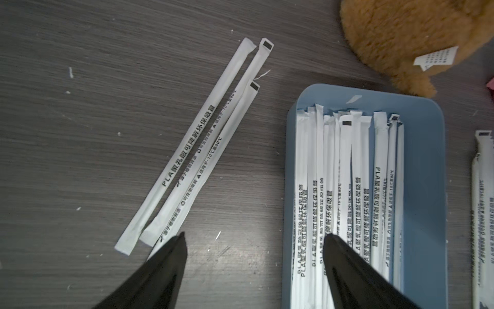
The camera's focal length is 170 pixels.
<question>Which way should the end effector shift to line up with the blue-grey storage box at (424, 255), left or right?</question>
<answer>Right</answer>
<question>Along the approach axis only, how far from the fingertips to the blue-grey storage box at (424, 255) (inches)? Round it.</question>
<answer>3 in</answer>
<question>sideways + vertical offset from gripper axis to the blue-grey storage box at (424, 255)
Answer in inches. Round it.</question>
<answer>Right: 8 in and down: 4 in</answer>
